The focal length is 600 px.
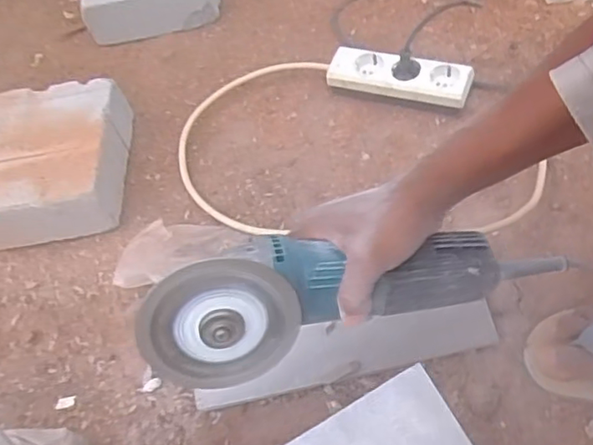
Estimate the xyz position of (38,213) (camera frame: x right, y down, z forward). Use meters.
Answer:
(-0.284, -0.011, 0.719)

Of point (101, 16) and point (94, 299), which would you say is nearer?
point (94, 299)

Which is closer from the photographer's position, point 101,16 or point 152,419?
point 152,419

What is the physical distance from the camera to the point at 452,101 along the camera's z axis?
74.1 cm

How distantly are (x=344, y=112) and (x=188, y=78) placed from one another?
249mm

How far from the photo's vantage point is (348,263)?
42.3 cm

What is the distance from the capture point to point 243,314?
0.417 m

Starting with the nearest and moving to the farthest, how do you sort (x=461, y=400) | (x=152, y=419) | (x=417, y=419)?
(x=417, y=419) < (x=461, y=400) < (x=152, y=419)

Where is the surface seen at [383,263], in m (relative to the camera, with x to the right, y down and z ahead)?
(0.062, 0.030, 0.424)

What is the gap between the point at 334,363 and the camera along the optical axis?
60.8 cm

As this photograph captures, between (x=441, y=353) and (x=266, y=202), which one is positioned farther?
(x=266, y=202)

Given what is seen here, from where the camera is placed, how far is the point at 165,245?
0.703 metres

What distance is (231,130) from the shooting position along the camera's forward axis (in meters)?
0.832

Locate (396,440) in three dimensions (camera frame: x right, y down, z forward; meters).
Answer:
(0.075, 0.162, 0.445)

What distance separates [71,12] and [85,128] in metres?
0.413

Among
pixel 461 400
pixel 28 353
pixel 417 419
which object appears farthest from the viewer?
pixel 28 353

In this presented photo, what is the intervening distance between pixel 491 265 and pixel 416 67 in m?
0.384

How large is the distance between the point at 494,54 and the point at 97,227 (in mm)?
576

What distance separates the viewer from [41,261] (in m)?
0.764

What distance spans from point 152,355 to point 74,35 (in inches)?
30.39

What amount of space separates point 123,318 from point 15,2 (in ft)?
2.410

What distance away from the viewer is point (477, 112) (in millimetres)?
763

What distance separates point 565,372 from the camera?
556mm
